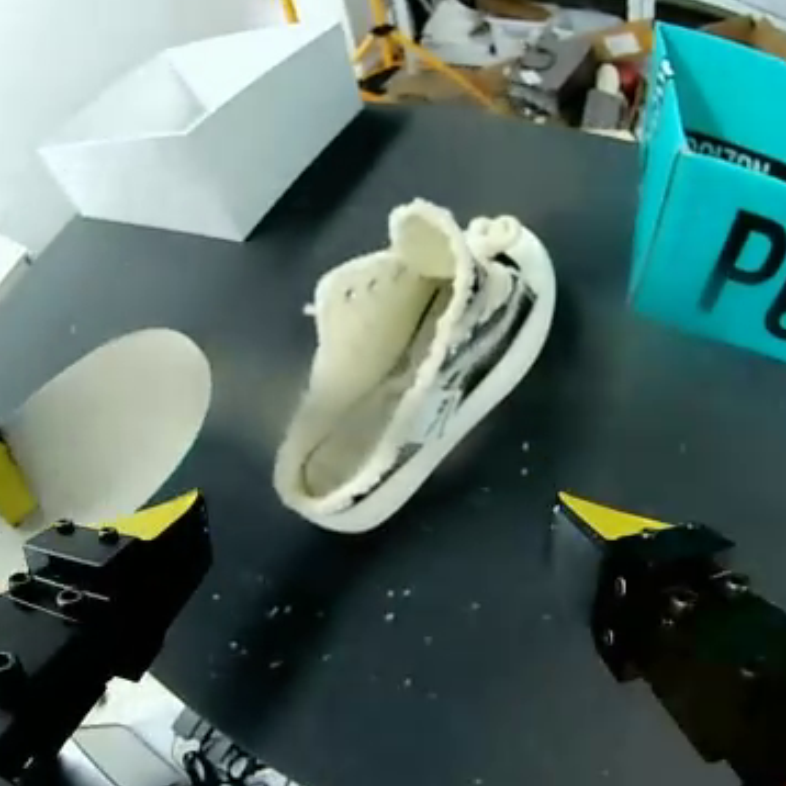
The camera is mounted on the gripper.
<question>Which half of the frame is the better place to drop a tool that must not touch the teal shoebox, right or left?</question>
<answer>left</answer>
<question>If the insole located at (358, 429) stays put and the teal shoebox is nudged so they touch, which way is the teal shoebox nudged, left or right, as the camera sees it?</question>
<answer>left</answer>
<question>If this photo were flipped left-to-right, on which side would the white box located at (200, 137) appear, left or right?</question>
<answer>right</answer>
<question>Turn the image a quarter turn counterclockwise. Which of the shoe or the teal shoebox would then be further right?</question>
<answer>the shoe</answer>
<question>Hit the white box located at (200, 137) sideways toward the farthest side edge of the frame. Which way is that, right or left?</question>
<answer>right</answer>
